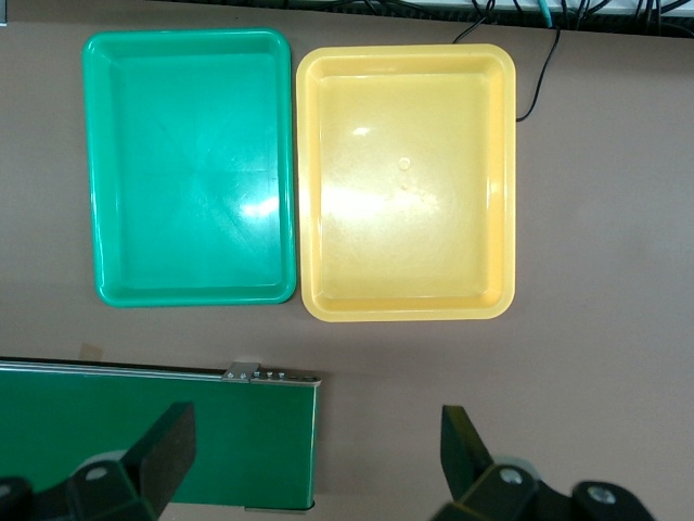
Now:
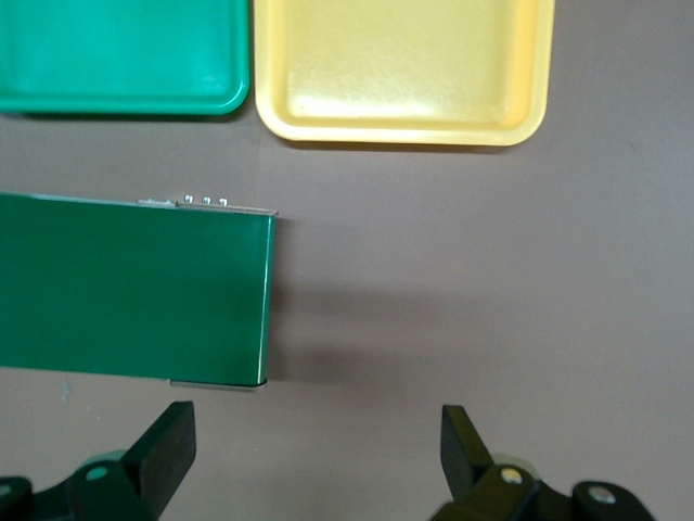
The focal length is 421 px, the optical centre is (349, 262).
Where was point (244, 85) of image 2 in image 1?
[293, 283]
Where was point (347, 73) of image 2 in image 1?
[367, 267]
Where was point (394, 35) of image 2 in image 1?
[400, 239]
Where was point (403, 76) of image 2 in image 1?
[409, 267]
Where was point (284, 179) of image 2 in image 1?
[322, 344]
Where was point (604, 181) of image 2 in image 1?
[565, 337]
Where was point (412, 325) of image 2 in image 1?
[422, 449]
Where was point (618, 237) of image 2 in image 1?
[579, 378]
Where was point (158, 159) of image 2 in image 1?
[229, 331]
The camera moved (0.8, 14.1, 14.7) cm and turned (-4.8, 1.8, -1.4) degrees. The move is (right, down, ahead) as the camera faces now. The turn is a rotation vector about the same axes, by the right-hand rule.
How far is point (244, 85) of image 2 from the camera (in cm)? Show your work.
Match in image 1: (293, 283)
Lens distortion: small
Corrected for the turn = (293, 283) rotated by (4.8, -1.8, 1.4) degrees = (279, 246)
Parallax in y = 246 - 85 = 161 px
Pixels from centre = 246 - 262 = -16 px
Depth = (focal length * move down - pixels from centre * move ahead) / parallax = (421 * 14.1 - (-16) * 14.7) / 161 = (5936.1 - (-235.2)) / 161 = 6171.3 / 161 = 38.3 cm
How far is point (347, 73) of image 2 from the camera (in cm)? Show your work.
Match in image 1: (367, 267)
Lens distortion: small
Corrected for the turn = (367, 267) rotated by (4.8, -1.8, 1.4) degrees = (354, 232)
Parallax in y = 232 - 73 = 159 px
Pixels from centre = 232 - 262 = -30 px
Depth = (focal length * move down - pixels from centre * move ahead) / parallax = (421 * 14.1 - (-30) * 14.7) / 159 = (5936.1 - (-441)) / 159 = 6377.1 / 159 = 40.1 cm
